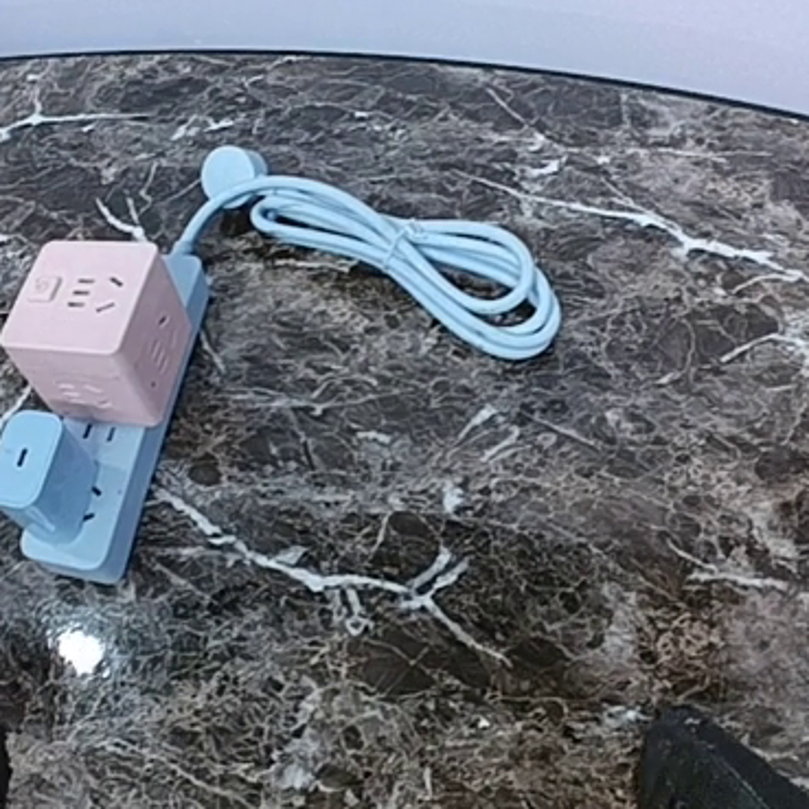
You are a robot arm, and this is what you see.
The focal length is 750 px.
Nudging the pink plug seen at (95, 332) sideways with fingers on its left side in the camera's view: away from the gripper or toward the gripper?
toward the gripper
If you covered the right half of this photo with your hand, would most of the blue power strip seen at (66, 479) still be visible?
yes
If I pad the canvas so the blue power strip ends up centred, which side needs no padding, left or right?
right
